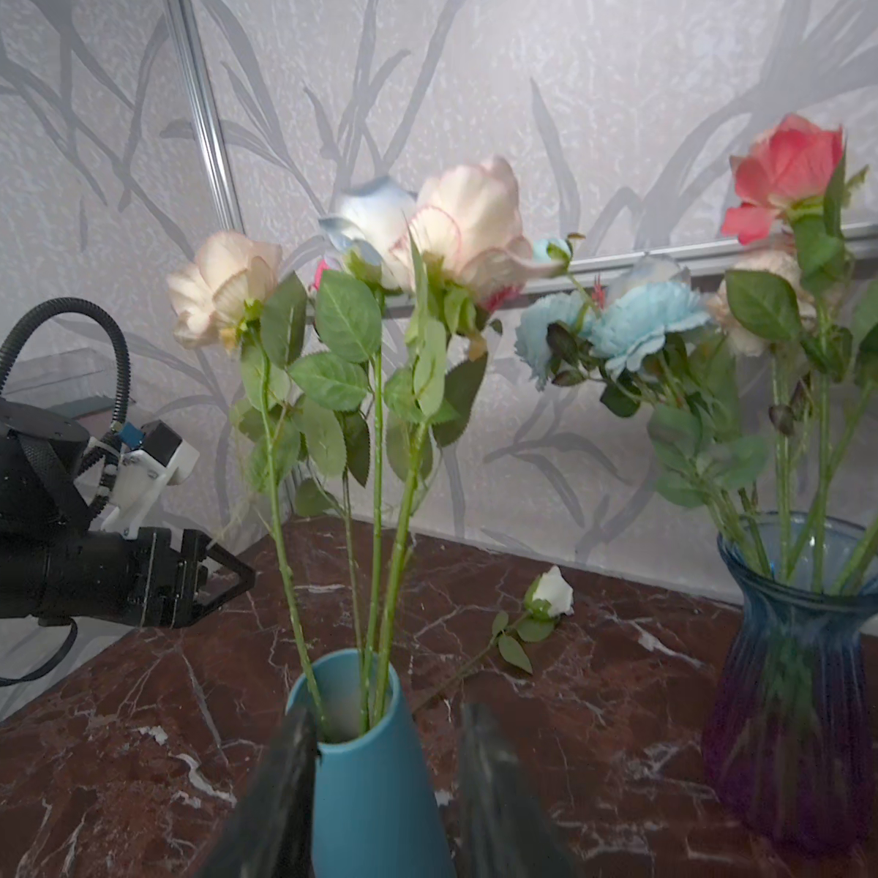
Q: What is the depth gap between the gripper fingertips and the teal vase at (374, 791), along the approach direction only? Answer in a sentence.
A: Along the tool axis, the teal vase at (374, 791) sits beyond the tool tip by 10.2 cm.
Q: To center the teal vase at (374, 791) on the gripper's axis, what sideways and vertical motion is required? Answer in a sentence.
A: The in-plane displacement from the gripper axis to the teal vase at (374, 791) amounts to 0.1 cm left and 19.9 cm down.
